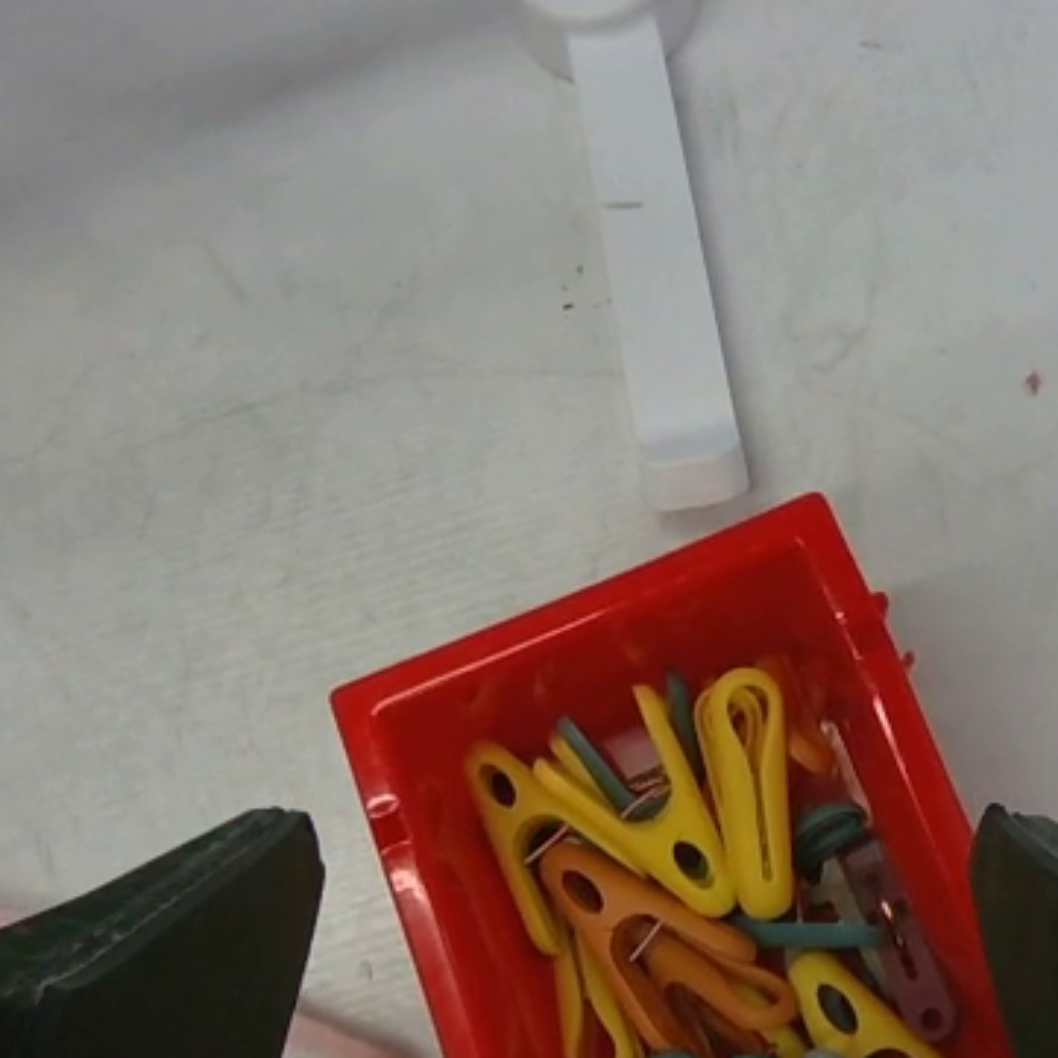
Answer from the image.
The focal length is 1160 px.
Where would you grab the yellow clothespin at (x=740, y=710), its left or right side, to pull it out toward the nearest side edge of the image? right
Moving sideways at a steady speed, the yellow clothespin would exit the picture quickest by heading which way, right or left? right
